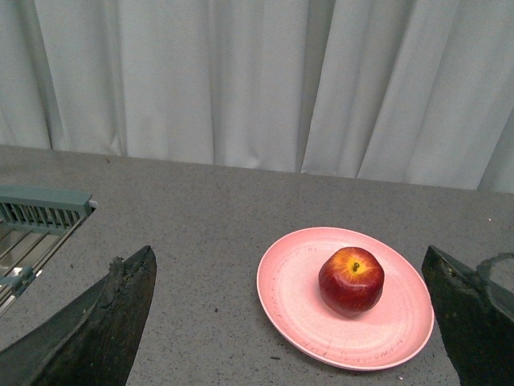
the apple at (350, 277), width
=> Maybe 8.3 cm.
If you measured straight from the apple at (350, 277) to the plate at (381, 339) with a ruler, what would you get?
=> It's about 8.7 cm.
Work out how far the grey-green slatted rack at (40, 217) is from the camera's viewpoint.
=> It's roughly 63.2 cm from the lens.
